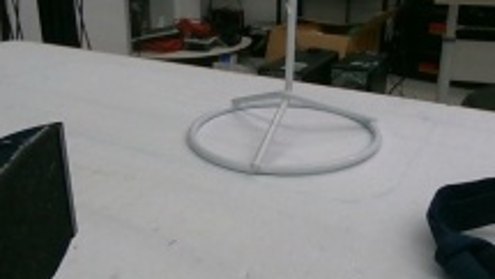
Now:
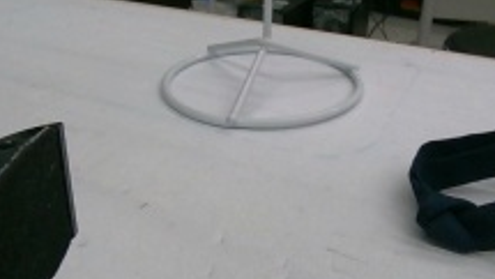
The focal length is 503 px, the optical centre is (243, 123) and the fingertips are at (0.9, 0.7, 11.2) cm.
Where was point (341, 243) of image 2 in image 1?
out of view
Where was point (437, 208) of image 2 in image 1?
[454, 245]
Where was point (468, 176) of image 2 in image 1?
[484, 219]
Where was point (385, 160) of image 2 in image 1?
[404, 205]
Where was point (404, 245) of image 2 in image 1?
out of view
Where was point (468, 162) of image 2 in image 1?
[484, 205]
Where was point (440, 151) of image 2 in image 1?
[457, 194]
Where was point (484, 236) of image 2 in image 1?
out of view
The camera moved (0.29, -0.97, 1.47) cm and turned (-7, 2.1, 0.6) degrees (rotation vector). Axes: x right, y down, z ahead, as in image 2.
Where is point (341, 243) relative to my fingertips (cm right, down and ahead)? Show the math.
Same point in image 1: out of view, so can't triangulate
Estimated depth ≈ 20.3 cm
Right of the camera = (x − centre x) × depth ÷ focal length = (341 − 243) × 20.3 ÷ 503 = 4.0 cm
Down from the camera = (y − centre y) × depth ÷ focal length = (243 − 123) × 20.3 ÷ 503 = 4.8 cm
From the fingertips = (right, down, depth) − fingertips = (4.0, 4.8, 20.3) − (0.9, 0.7, 11.2) = (3.1, 4.1, 9.1) cm
Between the fingers? no
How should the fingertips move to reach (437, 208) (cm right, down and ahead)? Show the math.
Same point in image 1: (454, 245)
Lens distortion: small
With the camera's turn undone = (454, 245) rotated by (7, -2.1, -0.6) degrees = (429, 178)
Disparity in y = 178 − 208 = -30 px
Pixels from centre = 178 − 123 = 55 px
Depth = (focal length × move down − pixels from centre × move ahead) ÷ disparity = (503 × (-0.97) − 55 × 1.47) ÷ (-30) = (-487.91 − 80.85) ÷ (-30) = -568.76 ÷ (-30) = 19.0 cm
Right of the camera = (x − centre x) × depth ÷ focal length = (437 − 243) × 19.0 ÷ 503 = 7.3 cm
Down from the camera = (y − centre y) × depth ÷ focal length = (208 − 123) × 19.0 ÷ 503 = 3.2 cm
From the fingertips = (right, down, depth) − fingertips = (7.3, 3.2, 19.0) − (0.9, 0.7, 11.2) = (6.4, 2.5, 7.8) cm
Between the fingers? no
